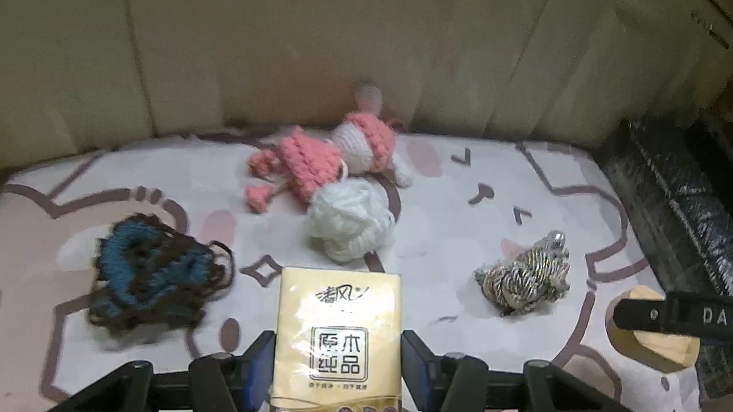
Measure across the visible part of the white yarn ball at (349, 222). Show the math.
Physical size ≈ 5.5 cm
Endpoints: (333, 183), (363, 254)
Apparent size = √((363 − 333)² + (254 − 183)²) = 77 px
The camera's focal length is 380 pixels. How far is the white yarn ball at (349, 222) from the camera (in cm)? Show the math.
Distance = focal length × physical size ÷ apparent size = 380 × 5.5 ÷ 77 = 27.1 cm
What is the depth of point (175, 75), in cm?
27.8
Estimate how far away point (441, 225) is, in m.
0.319
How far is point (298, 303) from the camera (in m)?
0.144
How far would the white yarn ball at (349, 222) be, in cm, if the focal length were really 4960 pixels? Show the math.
Distance = focal length × physical size ÷ apparent size = 4960 × 5.5 ÷ 77 = 354.3 cm
